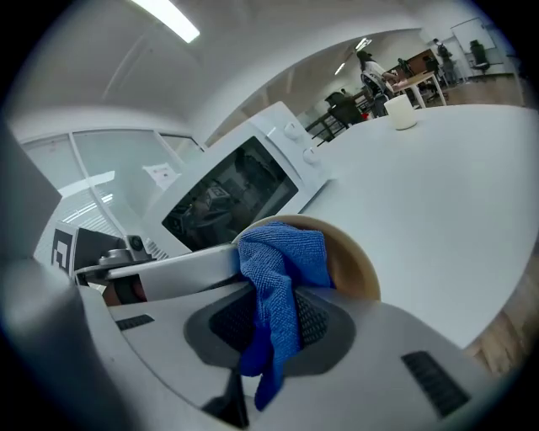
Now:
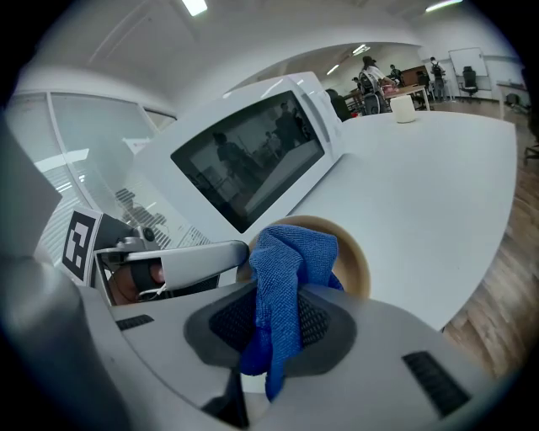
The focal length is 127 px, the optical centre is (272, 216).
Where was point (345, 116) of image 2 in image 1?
[356, 118]
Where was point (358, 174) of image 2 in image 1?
[326, 214]
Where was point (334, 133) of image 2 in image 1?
[308, 165]
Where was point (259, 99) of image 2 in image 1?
[220, 159]
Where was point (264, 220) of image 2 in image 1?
hidden
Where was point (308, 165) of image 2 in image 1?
[278, 206]
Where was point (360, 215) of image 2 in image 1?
hidden
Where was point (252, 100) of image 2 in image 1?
[213, 162]
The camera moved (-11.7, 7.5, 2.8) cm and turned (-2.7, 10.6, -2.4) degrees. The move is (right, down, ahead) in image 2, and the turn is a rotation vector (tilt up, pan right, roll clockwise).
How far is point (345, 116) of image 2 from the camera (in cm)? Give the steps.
In image 1: (356, 118)
Lens distortion: too large to triangulate
Depth by eye ≈ 147.4 cm
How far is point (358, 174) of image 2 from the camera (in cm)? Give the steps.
In image 1: (326, 214)
Lens distortion: too large to triangulate
Depth by eye ≈ 22.8 cm
